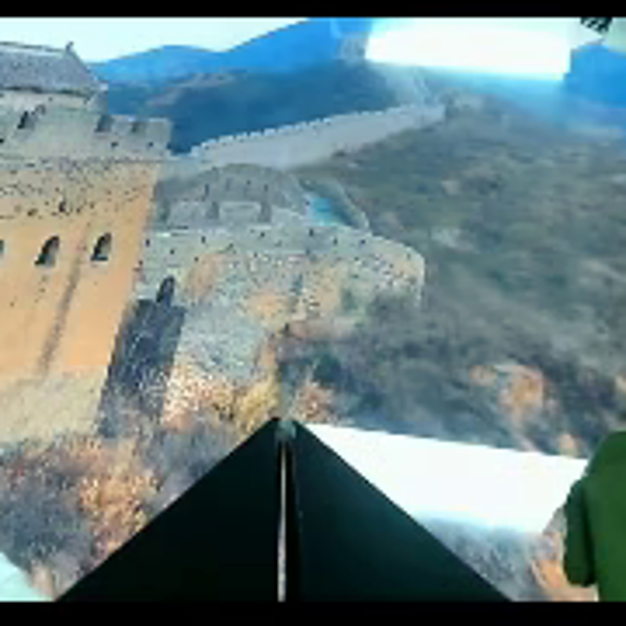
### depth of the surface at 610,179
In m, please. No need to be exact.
0.76 metres

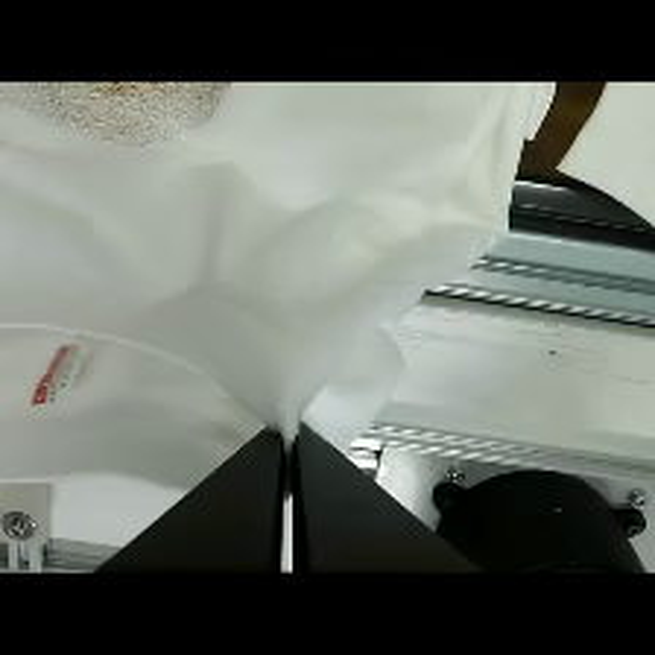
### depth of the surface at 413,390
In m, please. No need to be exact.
0.37 metres

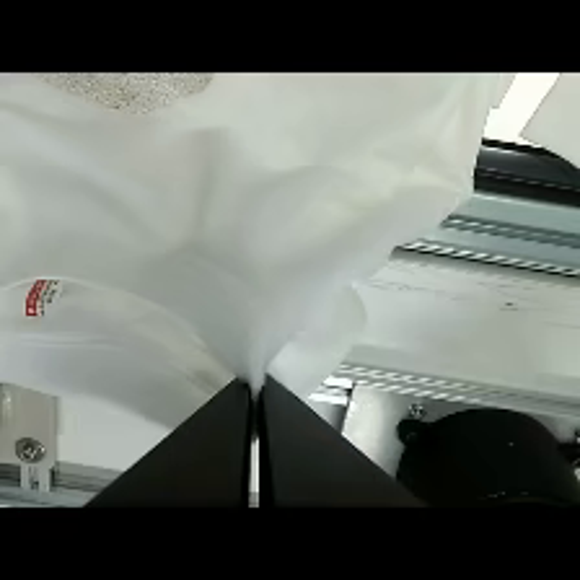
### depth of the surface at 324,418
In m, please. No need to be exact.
0.39 metres

